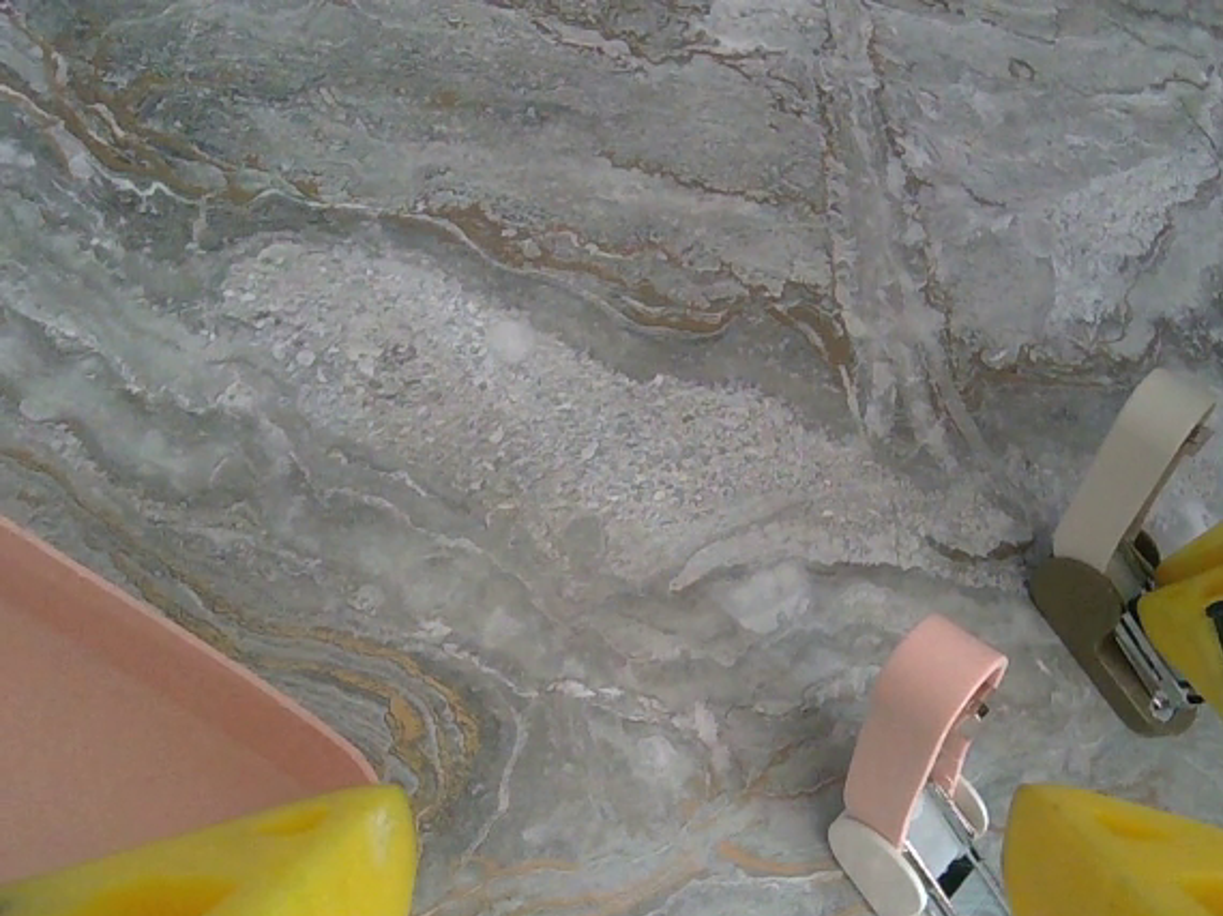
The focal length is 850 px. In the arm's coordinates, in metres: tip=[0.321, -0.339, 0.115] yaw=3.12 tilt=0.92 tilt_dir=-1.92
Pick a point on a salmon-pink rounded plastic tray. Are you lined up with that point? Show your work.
Salmon-pink rounded plastic tray: pixel (140, 739)
Where the gripper would land if lowered straight down: (532, 853)
Error right in the image ≈ -0.075 m
Error up in the image ≈ 0.018 m
Image right, in the arm's axes = (cos(yaw), sin(yaw)) = (cos(3.12), sin(3.12)) = (-1.000, 0.022)
Image up, in the arm's axes = (-sin(yaw), cos(yaw)) = (-0.022, -1.000)
Move = error right · image right + error up · image up = -0.075 · (-1.000, 0.022) + 0.018 · (-0.022, -1.000) = (0.075, -0.020) m
Goal = tip + move = (0.321, -0.339) + (0.075, -0.020) = (0.396, -0.359) m
Length of the move = √(0.075² + (-0.020)²) = 0.078 m
Lined up (within 0.02 m)? 0.078 ≥ 0.02, so no
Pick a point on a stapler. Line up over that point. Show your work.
Stapler: pixel (904, 837)
Where the gripper would land if lowered straight down: (532, 853)
Error right in the image ≈ 0.072 m
Error up in the image ≈ 0.003 m
Image right, in the arm's axes = (cos(yaw), sin(yaw)) = (cos(3.12), sin(3.12)) = (-1.000, 0.022)
Image up, in the arm's axes = (-sin(yaw), cos(yaw)) = (-0.022, -1.000)
Move = error right · image right + error up · image up = 0.072 · (-1.000, 0.022) + 0.003 · (-0.022, -1.000) = (-0.072, -0.001) m
Goal = tip + move = (0.321, -0.339) + (-0.072, -0.001) = (0.249, -0.340) m
Length of the move = √((-0.072)² + (-0.001)²) = 0.072 m
Lined up to begin with (within 0.02 m)? 0.072 ≥ 0.02, so no
